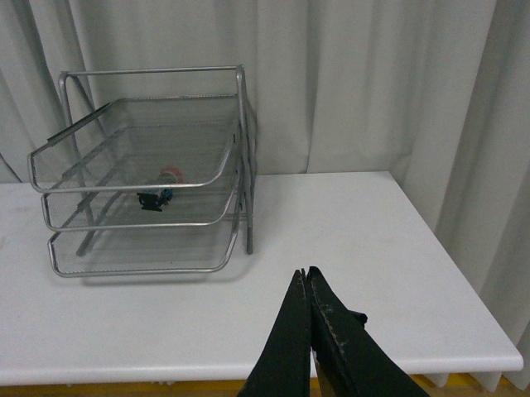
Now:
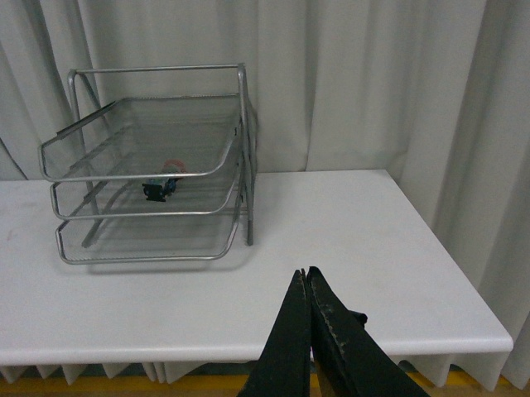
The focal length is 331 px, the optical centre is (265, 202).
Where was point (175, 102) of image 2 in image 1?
[171, 104]
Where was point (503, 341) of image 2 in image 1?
[513, 359]
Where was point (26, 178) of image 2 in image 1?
[20, 180]
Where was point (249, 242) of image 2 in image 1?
[249, 251]
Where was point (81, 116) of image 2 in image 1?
[73, 120]
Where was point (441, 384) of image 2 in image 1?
[442, 384]
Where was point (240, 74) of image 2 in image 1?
[239, 76]
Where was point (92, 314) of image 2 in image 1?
[86, 330]
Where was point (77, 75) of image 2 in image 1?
[69, 77]
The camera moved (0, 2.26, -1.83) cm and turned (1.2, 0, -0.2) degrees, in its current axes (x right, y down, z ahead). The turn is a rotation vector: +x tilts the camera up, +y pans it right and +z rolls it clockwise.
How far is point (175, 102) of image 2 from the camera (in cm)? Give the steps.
In image 1: (171, 104)
Lens distortion: small
Corrected for the turn = (171, 104) rotated by (-1.2, 0, 0.2) degrees = (172, 111)
Parallax in y = 111 − 102 = 9 px, too small to triangulate
Depth ≈ 67.9 cm
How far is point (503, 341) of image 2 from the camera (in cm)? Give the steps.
In image 1: (513, 359)
Lens distortion: small
Corrected for the turn = (513, 359) rotated by (-1.2, 0, 0.2) degrees = (515, 368)
Parallax in y = 368 − 341 = 27 px
Pixels from centre = 368 − 202 = 166 px
Depth = (focal length × move down − pixels from centre × move ahead) / parallax = (331 × 2.26 − 166 × (-1.83)) / 27 = (748.06 − (-303.78)) / 27 = 1051.84 / 27 = 39.0 cm
